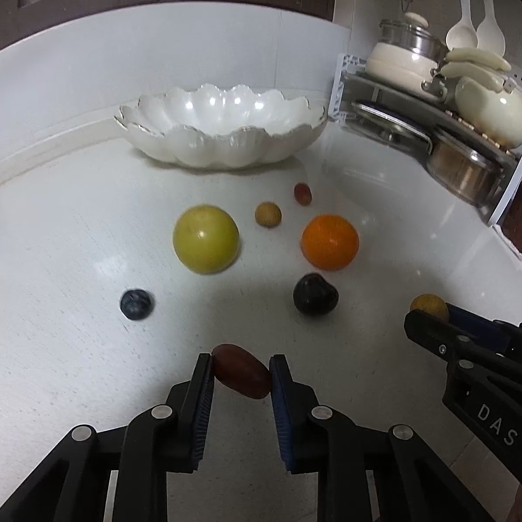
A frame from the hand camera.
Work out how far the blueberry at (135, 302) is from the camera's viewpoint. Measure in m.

0.166 m.

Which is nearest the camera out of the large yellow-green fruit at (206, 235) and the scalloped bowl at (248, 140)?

The large yellow-green fruit.

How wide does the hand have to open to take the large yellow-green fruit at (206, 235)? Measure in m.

0.046 m.

